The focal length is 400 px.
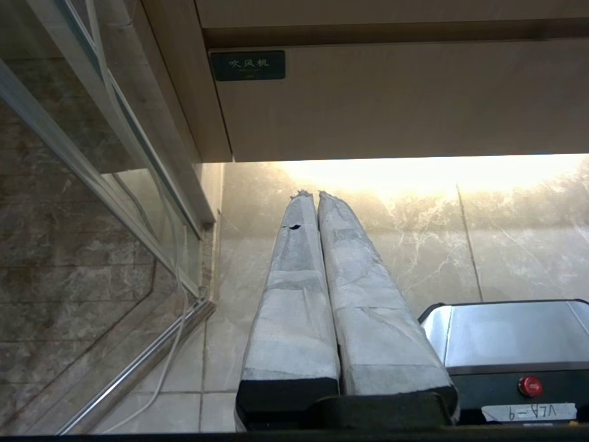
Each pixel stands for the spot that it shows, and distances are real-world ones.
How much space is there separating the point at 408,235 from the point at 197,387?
0.51 metres

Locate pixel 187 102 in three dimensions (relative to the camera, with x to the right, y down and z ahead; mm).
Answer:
(-154, -167, 552)

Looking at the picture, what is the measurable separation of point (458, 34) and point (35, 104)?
0.46 meters

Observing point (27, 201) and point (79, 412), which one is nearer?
point (79, 412)

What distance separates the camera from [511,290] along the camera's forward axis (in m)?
0.78

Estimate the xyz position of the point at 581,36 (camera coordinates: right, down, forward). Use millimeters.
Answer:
(355, -229, 502)

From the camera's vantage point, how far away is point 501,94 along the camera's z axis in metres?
0.59

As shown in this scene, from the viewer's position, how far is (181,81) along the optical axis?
20.34 inches

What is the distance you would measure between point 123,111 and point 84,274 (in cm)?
45.7

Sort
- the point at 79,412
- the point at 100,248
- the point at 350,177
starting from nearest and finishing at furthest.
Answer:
the point at 79,412, the point at 100,248, the point at 350,177

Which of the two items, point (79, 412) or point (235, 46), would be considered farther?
point (79, 412)

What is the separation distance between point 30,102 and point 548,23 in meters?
0.55

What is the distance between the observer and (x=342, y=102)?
58.1cm

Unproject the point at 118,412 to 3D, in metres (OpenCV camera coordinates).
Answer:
(-0.312, 0.337, 0.666)

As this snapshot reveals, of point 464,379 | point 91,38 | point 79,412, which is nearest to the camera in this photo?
point 91,38

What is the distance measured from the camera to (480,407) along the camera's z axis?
1.650 ft

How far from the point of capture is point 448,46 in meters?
0.50

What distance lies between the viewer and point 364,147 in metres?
0.68

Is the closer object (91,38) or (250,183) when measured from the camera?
(91,38)

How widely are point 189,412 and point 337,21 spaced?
25.72 inches

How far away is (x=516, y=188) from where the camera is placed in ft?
2.91

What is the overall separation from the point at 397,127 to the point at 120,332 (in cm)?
60.9

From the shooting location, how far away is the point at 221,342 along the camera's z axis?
29.07 inches
